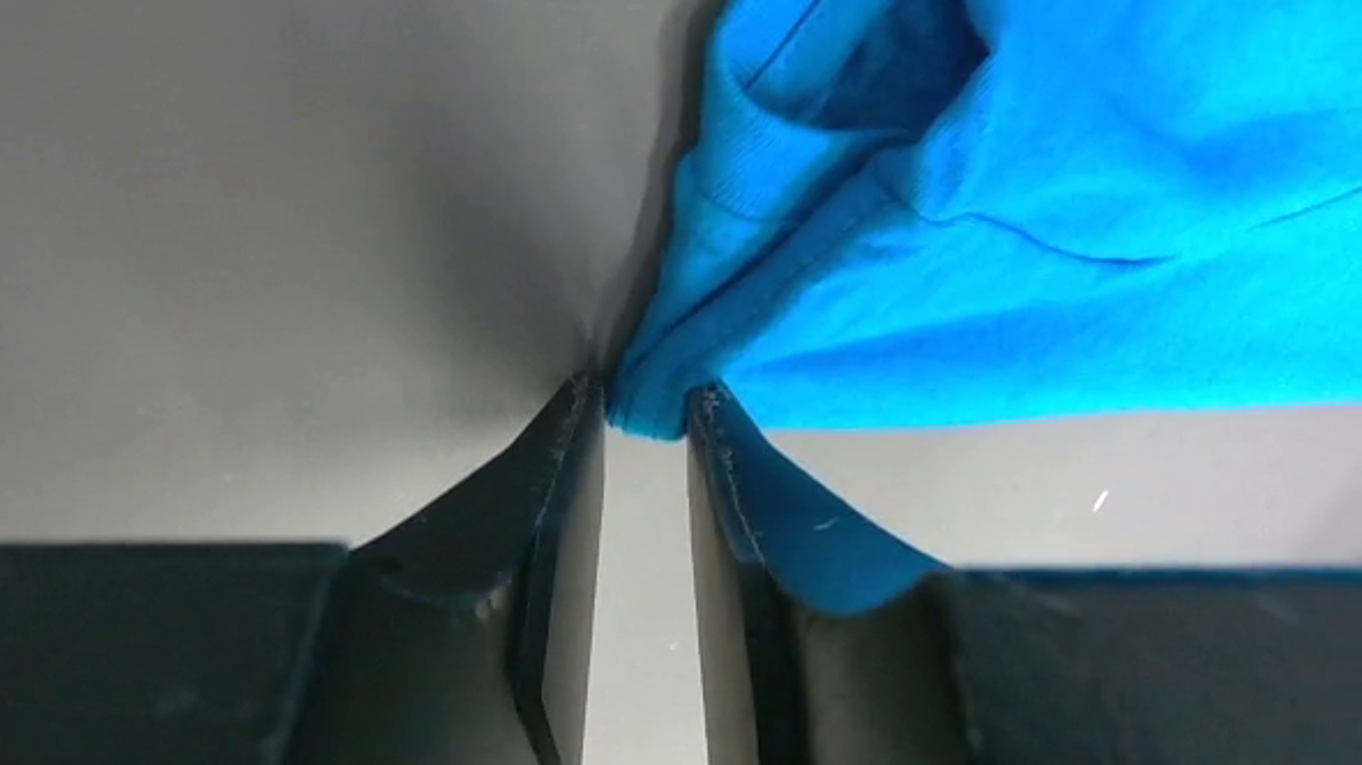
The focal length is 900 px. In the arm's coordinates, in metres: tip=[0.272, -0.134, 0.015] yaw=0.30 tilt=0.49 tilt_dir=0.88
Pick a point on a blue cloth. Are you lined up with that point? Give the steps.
Blue cloth: pixel (1026, 160)
Where the gripper would land: (641, 392)
Gap right in the picture ≈ 0.059 m
Gap up in the picture ≈ 0.036 m
Picture right, in the arm's axes = (cos(yaw), sin(yaw)) = (cos(0.30), sin(0.30)) = (0.955, 0.296)
Picture up, in the arm's axes = (-sin(yaw), cos(yaw)) = (-0.296, 0.955)
Move = gap right * picture right + gap up * picture up = 0.059 * (0.955, 0.296) + 0.036 * (-0.296, 0.955) = (0.046, 0.052) m
Goal = tip + move = (0.272, -0.134) + (0.046, 0.052) = (0.318, -0.082) m
Distance to move = sqrt(0.046^2 + 0.052^2) = 0.069 m
Lined up (within 0.02 m)? 0.069 >= 0.02, so no
